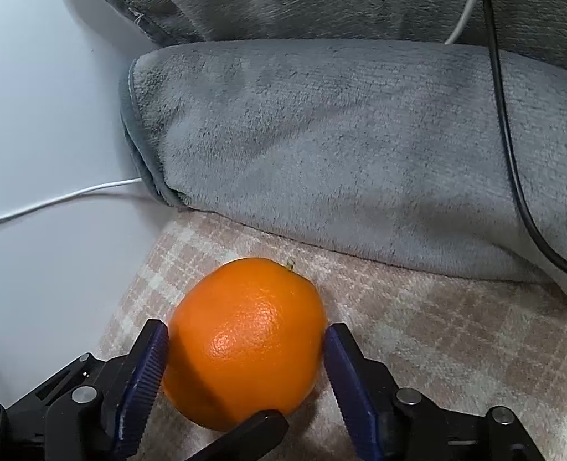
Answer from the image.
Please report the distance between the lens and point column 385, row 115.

0.120 meters

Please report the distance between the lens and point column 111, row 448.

0.055 meters

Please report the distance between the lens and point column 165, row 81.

0.168 meters

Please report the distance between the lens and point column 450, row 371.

0.115 meters

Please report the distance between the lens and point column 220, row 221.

0.212 meters

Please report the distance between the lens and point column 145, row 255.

0.246 meters

